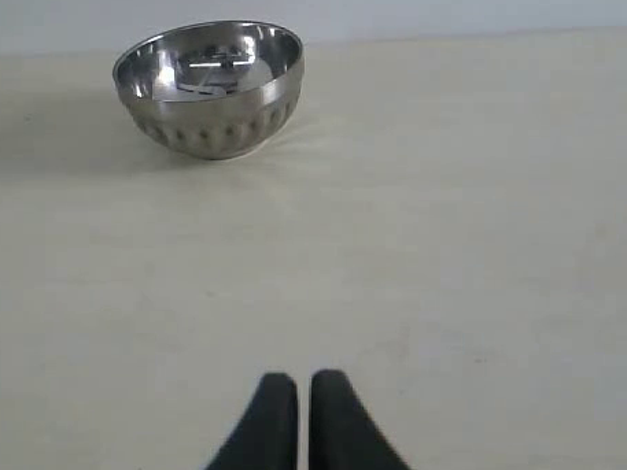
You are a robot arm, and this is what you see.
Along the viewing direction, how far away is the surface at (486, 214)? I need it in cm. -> I'd say 42.3 cm.
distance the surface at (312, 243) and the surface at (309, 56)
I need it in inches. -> That's roughly 11.3 in.
